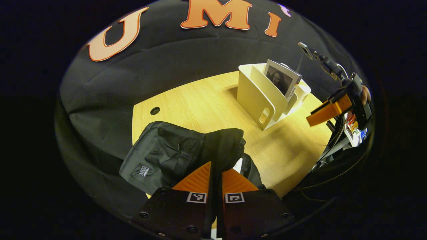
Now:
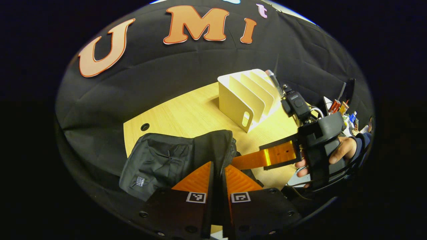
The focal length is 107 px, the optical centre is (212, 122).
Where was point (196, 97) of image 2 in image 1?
[213, 84]
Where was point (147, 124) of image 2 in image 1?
[158, 108]
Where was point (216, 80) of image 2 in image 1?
[236, 69]
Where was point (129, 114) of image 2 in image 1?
[140, 97]
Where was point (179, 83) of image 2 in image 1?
[196, 69]
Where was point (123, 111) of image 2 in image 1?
[134, 93]
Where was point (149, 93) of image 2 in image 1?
[163, 76]
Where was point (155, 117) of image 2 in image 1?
[167, 101]
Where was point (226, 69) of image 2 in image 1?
[248, 59]
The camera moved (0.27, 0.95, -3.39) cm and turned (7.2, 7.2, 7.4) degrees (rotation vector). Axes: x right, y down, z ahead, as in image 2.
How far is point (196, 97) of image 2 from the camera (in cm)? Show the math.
Same point in image 1: (213, 84)
Lens distortion: too large to triangulate
Estimated depth ≈ 65.3 cm
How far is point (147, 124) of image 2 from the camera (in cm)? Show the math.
Same point in image 1: (158, 108)
Lens distortion: too large to triangulate
Estimated depth ≈ 49.2 cm
